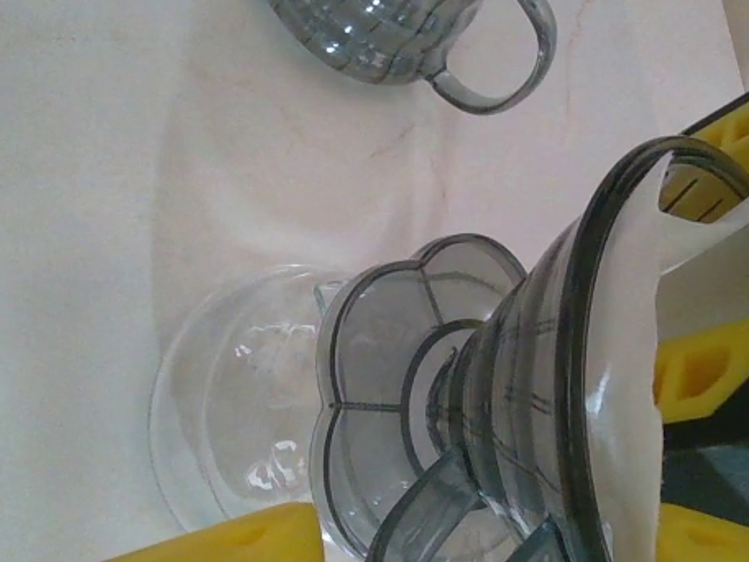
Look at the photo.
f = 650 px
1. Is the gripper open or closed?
It appears to be open.
2. Does the TCP fall short of the handle at (544, 25) after 40 cm along its heading?
No.
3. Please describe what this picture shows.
A smoky grey coffee dripper holding a white paper filter sits above a clear glass vessel on a pale surface, with a grey transparent cup nearby and yellow gripper parts at the edges.
4. How far is the smoky grey dripper at (564, 395) from where the fingertips are?
From the end effector fingertips to the smoky grey dripper at (564, 395) it is 2.4 cm.
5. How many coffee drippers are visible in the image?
One.
